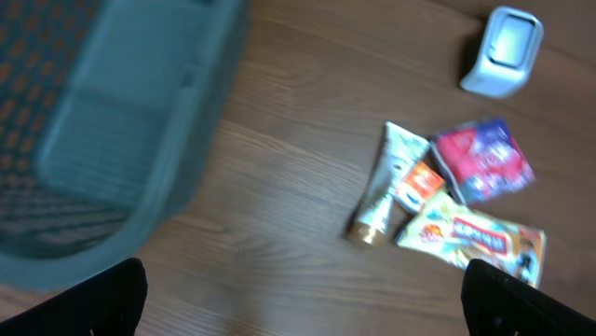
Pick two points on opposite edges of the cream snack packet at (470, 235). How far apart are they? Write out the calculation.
Physical size ≈ 19.8 cm
Edge pixels: (416, 216), (542, 261)
Size in the image = √((542 - 416)² + (261 - 216)²) = 134 px
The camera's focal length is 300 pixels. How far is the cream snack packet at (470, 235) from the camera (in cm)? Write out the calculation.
Depth = focal length · physical size / size in the image = 300 · 19.8 / 134 = 44.3 cm
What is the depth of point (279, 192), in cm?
49.1
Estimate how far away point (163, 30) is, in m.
0.488
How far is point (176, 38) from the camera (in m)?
0.488
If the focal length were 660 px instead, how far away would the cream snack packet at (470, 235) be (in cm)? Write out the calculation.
Depth = focal length · physical size / size in the image = 660 · 19.8 / 134 = 97.5 cm
